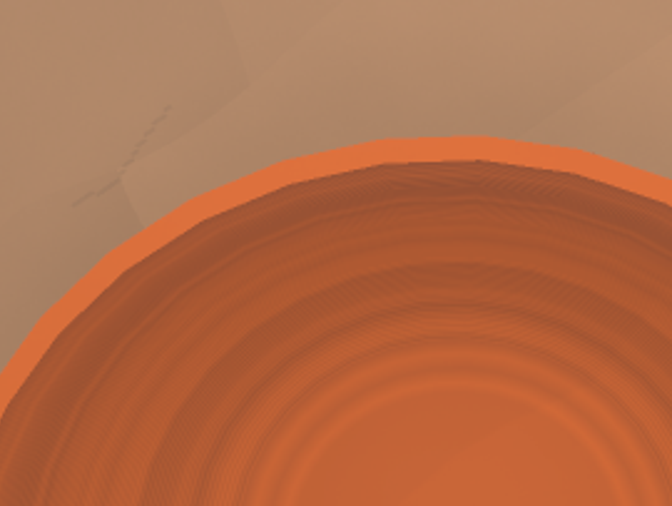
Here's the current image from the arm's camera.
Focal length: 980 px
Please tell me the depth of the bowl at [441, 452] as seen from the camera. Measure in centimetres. About 16.7 cm
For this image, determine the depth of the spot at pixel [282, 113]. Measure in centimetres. About 17.0 cm
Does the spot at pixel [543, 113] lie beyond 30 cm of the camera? No
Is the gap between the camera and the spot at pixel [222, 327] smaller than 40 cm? Yes
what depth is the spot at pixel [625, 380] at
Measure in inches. About 6.2 in
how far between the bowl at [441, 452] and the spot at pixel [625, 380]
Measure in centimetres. About 3.4 cm
